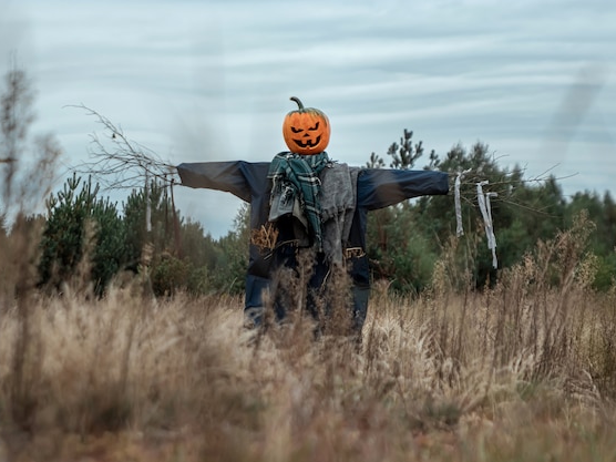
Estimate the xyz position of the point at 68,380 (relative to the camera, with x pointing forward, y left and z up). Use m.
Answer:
(5.32, 1.30, -0.81)

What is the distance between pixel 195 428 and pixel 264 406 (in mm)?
707

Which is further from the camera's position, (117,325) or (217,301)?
(217,301)

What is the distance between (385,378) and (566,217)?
12353 mm

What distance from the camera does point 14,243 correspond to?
5392 mm

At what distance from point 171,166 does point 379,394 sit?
356cm

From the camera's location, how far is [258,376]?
6.08 meters

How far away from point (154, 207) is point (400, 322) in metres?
3.35

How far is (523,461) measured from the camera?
5.44 m

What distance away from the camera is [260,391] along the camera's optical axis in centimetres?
583

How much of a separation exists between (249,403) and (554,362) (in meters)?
3.22

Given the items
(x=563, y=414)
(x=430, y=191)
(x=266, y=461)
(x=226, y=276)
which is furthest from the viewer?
(x=226, y=276)

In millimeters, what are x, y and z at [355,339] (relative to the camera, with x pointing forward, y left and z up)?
(8395, -400, -923)

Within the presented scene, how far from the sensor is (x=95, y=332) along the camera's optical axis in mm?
5829

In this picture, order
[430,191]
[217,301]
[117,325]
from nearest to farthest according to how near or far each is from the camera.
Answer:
[117,325] < [430,191] < [217,301]

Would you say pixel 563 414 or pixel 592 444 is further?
pixel 563 414

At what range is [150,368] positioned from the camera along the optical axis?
5.70 meters

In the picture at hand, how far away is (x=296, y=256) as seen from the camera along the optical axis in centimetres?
828

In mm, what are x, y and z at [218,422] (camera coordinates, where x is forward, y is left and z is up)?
(5133, 464, -997)

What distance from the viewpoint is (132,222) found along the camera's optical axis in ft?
45.7

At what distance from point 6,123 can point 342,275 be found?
2.57m

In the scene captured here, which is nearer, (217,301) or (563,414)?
(563,414)

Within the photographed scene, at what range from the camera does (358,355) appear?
25.5 ft
